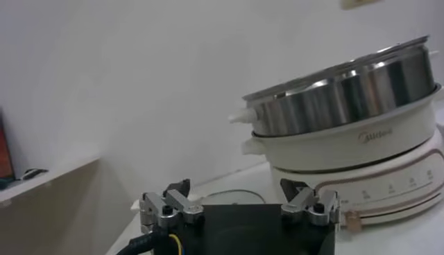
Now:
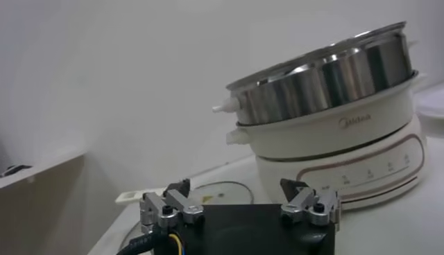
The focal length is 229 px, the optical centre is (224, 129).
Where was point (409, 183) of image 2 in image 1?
[432, 200]
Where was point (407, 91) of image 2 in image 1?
[430, 106]
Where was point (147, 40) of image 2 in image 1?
[161, 48]
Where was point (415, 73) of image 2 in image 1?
[437, 86]
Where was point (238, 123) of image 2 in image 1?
[254, 133]
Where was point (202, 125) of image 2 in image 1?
[214, 132]
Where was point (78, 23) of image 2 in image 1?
[95, 33]
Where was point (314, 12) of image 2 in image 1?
[327, 20]
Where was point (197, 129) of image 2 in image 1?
[209, 136]
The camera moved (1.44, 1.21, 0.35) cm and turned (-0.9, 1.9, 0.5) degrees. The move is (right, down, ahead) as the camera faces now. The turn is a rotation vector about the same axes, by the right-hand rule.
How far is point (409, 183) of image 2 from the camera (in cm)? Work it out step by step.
In image 1: (432, 200)
Lens distortion: small
Without the rotation = (432, 200) rotated by (0.9, -1.9, -0.5) degrees = (418, 192)
Disparity in x = 418 − 409 = 9 px, too small to triangulate
Depth by eye ≈ 27.8 cm
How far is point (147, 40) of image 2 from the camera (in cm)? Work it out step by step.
In image 1: (161, 48)
Lens distortion: small
Without the rotation = (161, 48) rotated by (0.9, -1.9, -0.5) degrees = (152, 44)
Disparity in x = 152 − 147 = 5 px, too small to triangulate
Depth by eye ≈ 68.7 cm
